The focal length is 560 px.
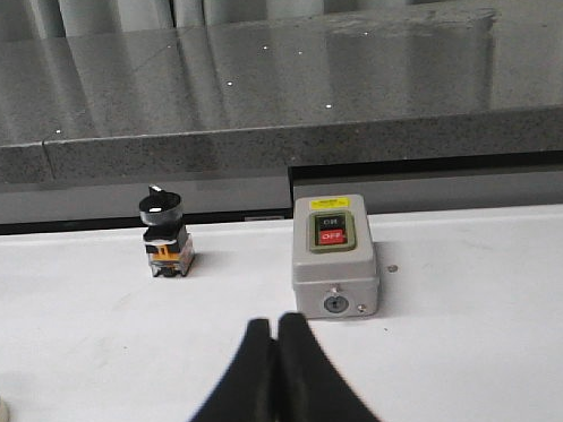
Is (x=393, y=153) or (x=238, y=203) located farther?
(x=238, y=203)

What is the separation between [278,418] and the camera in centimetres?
8.8

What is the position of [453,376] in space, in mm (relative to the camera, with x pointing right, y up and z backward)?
(104, -100, -342)

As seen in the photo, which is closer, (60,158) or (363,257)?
(363,257)

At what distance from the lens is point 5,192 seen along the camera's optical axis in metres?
0.549

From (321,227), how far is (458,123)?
0.520ft

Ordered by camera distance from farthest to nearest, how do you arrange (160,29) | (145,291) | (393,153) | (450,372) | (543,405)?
(160,29)
(393,153)
(145,291)
(450,372)
(543,405)

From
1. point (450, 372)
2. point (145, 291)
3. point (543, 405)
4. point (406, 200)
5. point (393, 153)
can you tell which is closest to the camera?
point (543, 405)

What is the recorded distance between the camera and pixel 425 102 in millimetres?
508

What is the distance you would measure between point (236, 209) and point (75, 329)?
19.1 centimetres

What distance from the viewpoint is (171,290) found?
1.483 ft

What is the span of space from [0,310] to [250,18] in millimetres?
817

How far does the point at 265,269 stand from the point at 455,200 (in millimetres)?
193

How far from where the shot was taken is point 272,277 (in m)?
0.453

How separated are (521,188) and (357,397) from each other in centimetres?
47.8

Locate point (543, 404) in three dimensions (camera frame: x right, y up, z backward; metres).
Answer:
(0.146, -0.108, -0.318)

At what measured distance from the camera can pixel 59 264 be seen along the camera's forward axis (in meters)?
0.503

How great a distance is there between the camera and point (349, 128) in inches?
18.91

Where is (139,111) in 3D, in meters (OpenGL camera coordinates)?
(-0.146, 0.103, -0.573)

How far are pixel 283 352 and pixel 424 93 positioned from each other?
0.479 metres

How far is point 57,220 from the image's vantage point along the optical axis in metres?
0.564

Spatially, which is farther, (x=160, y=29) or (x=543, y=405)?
(x=160, y=29)

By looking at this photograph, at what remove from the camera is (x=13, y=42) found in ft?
3.414
